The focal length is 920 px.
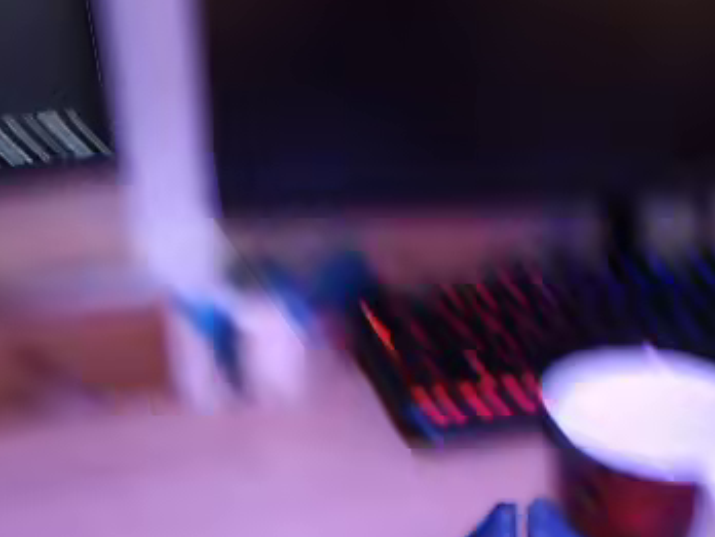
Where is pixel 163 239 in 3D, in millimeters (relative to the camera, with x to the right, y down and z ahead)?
(-110, -16, 555)

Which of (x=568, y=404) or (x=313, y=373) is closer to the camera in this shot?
(x=568, y=404)

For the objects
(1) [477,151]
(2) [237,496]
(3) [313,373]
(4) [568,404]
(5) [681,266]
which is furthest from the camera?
(5) [681,266]

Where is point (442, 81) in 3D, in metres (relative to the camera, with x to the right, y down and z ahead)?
(0.042, -0.092, 0.461)

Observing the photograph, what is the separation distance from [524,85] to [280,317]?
178 mm

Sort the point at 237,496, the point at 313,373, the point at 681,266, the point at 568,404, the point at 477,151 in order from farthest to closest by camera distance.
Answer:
the point at 681,266, the point at 313,373, the point at 477,151, the point at 237,496, the point at 568,404

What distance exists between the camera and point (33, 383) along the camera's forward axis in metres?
0.497

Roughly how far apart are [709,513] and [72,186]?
34.7cm

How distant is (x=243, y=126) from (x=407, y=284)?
0.192 metres

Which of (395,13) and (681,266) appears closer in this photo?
(395,13)

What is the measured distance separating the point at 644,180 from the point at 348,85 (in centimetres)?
16.7

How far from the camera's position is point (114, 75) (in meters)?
0.490

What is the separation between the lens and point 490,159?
0.478 m

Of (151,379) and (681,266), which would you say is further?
(681,266)

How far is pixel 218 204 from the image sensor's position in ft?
1.573

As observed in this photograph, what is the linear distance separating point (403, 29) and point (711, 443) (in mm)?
239

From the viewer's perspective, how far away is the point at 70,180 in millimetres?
492

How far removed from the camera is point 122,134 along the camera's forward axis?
50.2cm

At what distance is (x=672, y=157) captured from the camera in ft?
1.601

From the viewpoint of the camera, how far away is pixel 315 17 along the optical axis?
0.446 meters

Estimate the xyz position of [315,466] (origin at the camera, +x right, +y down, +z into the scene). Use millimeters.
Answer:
(-21, 97, 455)

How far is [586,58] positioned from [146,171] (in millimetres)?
246

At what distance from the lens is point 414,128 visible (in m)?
0.468
